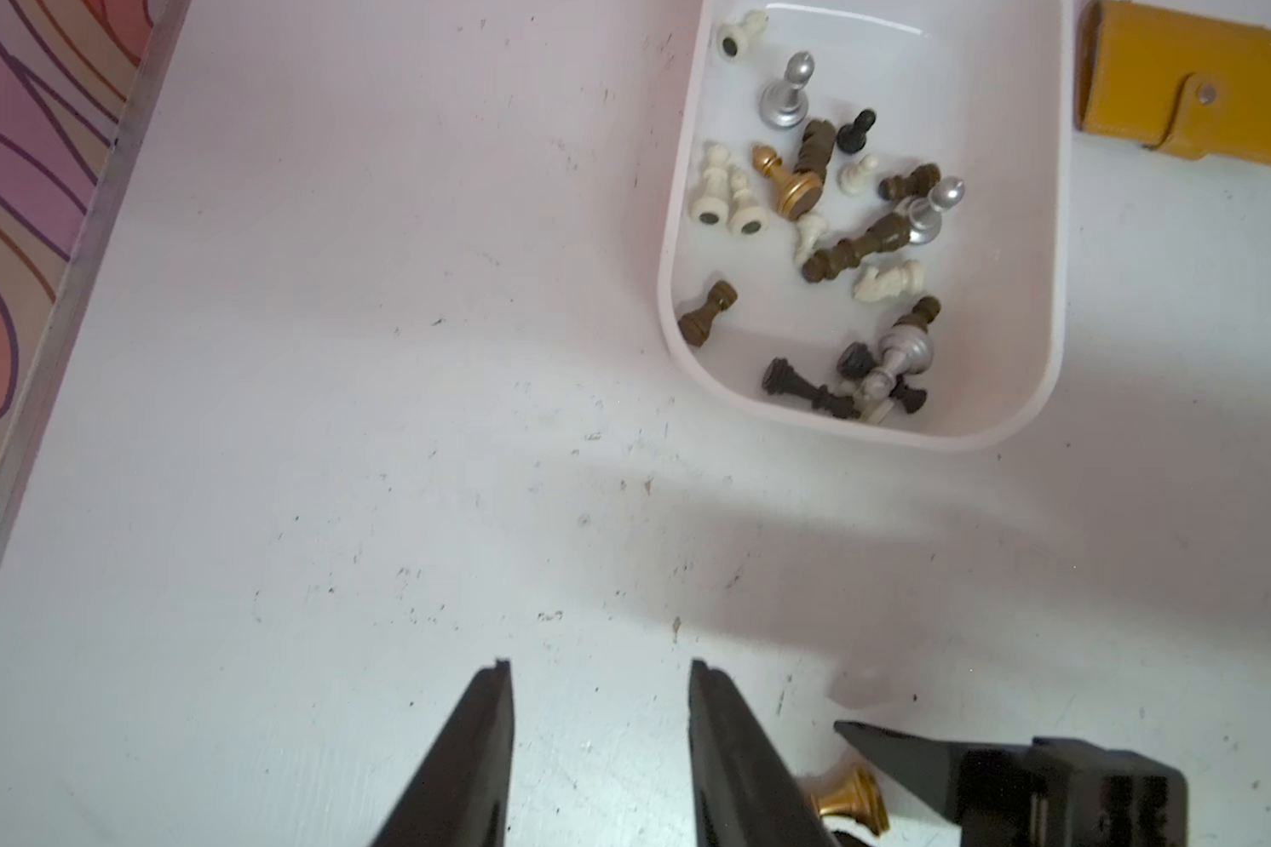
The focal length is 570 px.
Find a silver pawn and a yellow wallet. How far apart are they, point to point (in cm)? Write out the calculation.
Silver pawn: at (783, 105), depth: about 30.6 cm
Yellow wallet: at (1186, 83), depth: about 30.1 cm
Gap across the image: about 21.2 cm
Depth gap = 30.6 - 30.1 = 0.5 cm
Straight-line distance = sqrt(gap across the image^2 + depth gap^2) = sqrt(21.2^2 + 0.5^2) = 21.2 cm
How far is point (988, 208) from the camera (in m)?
0.288
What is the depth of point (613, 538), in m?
0.277
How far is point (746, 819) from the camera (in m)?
0.066
